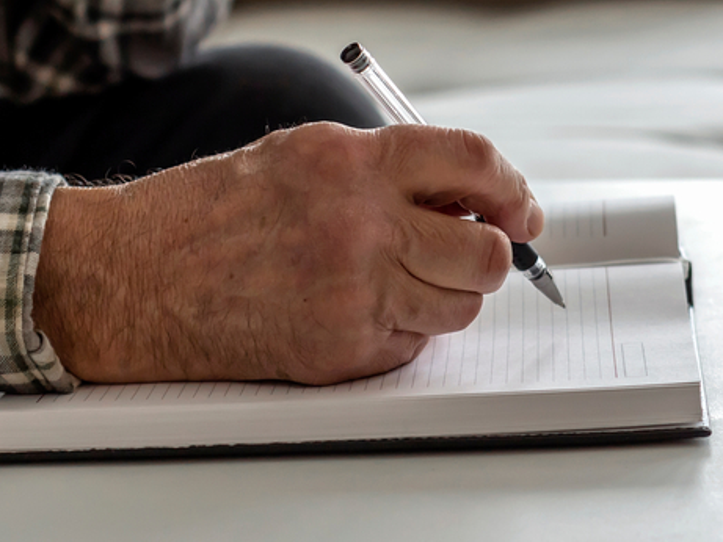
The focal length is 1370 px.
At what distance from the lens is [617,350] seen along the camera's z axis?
1.39ft

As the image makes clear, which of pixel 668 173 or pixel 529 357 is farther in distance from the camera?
pixel 668 173

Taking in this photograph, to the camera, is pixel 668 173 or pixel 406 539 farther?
pixel 668 173

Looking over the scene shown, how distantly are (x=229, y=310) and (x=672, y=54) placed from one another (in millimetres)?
887

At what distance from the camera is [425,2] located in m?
1.65

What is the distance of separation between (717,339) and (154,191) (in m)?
0.20

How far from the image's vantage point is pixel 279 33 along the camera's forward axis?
1467 millimetres

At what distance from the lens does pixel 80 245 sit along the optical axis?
0.44m

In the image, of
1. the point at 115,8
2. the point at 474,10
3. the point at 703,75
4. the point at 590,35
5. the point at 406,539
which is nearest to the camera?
the point at 406,539

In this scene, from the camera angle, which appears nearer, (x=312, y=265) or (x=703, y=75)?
(x=312, y=265)

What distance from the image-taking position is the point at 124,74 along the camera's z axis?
2.41 feet

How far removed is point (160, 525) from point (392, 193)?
0.39ft

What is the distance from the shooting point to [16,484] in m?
0.41

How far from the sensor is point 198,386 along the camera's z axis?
434 millimetres

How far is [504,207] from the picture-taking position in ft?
1.38

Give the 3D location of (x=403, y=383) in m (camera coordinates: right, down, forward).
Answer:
(0.01, 0.03, 0.42)

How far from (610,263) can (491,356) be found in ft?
0.37

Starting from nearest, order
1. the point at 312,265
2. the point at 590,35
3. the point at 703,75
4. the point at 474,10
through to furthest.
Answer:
1. the point at 312,265
2. the point at 703,75
3. the point at 590,35
4. the point at 474,10

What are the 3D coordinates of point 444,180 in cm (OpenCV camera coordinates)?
(3, -3, 41)

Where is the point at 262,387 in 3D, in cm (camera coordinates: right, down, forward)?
(-3, 4, 43)

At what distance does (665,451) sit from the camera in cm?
39

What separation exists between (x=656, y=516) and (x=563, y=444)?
49 millimetres

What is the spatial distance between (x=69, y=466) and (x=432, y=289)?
0.12 m
